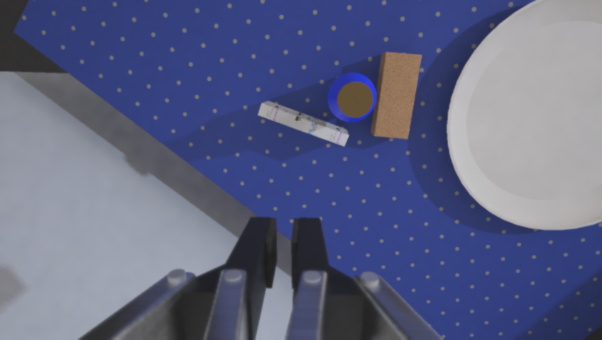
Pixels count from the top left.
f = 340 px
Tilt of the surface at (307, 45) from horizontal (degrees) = 0
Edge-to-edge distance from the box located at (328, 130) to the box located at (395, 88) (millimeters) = 30
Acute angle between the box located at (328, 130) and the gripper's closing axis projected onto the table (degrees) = 20
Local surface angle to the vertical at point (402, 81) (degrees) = 90
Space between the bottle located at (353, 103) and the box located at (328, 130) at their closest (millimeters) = 16
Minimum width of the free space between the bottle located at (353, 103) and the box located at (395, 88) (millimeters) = 12
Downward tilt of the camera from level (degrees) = 75
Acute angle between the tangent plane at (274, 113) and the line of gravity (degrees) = 90
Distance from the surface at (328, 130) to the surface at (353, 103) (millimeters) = 91
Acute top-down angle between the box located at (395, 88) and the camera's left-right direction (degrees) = 85
